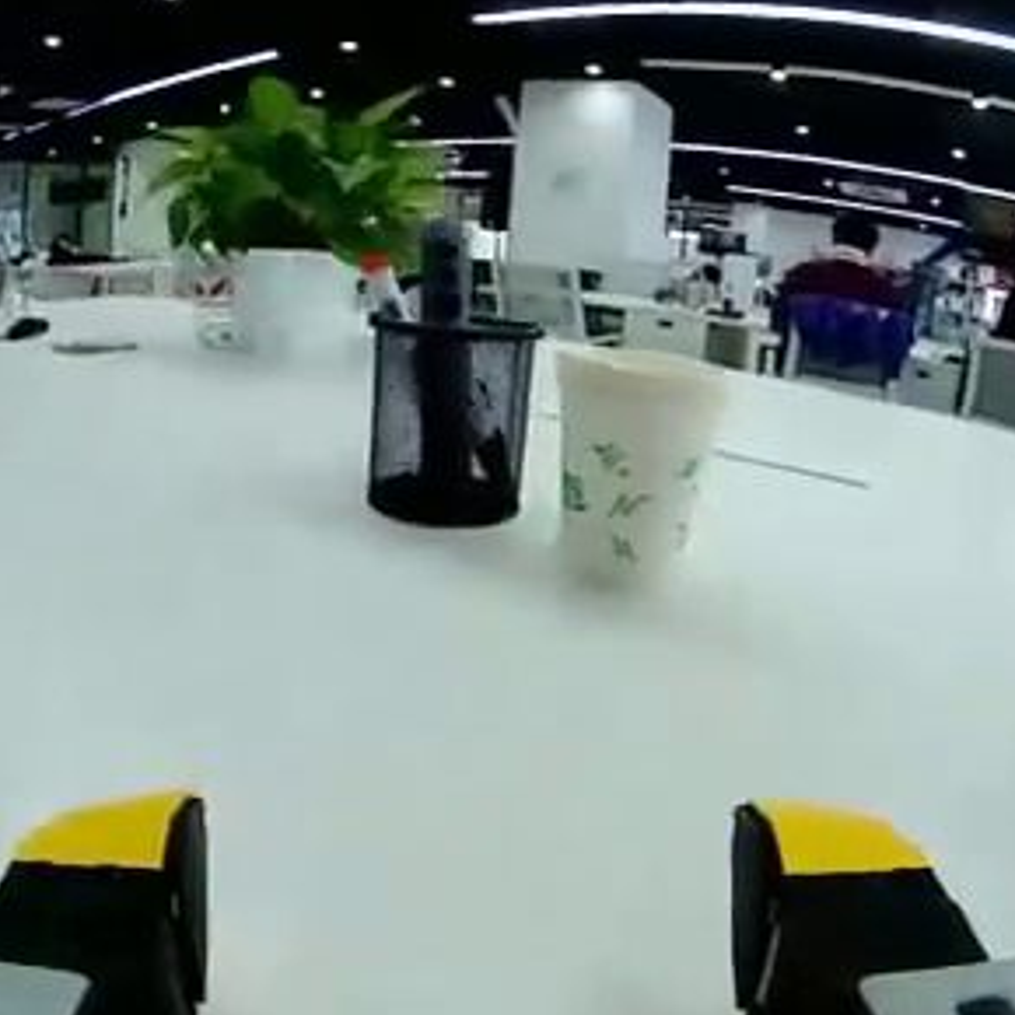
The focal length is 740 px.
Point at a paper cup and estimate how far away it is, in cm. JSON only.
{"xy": [642, 411], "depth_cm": 27.9}
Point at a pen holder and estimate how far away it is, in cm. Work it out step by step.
Pixel: (446, 383)
Edges: (371, 420), (525, 427)
Size in the image = √((525 − 371)² + (427 − 420)²) = 154 px
Physical size ≈ 7.7 cm
Depth = focal length × physical size ÷ size in the image = 740 × 7.7 ÷ 154 = 37.0 cm
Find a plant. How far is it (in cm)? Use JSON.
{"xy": [306, 180], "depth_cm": 75.8}
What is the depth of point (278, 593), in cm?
28.5
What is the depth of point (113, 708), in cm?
19.9
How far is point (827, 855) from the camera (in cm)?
8.2
